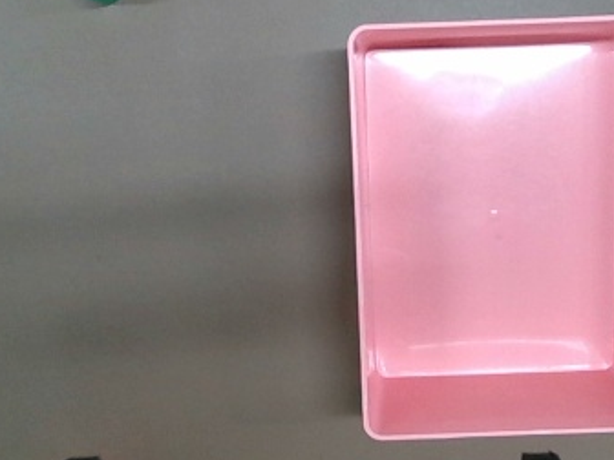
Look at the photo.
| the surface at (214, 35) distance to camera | 60.9 cm |
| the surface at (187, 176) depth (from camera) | 63.7 cm |
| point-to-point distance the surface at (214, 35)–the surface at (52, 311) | 29.6 cm |
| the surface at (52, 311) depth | 67.6 cm |
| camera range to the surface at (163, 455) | 69.6 cm |
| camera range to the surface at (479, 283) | 63.1 cm |
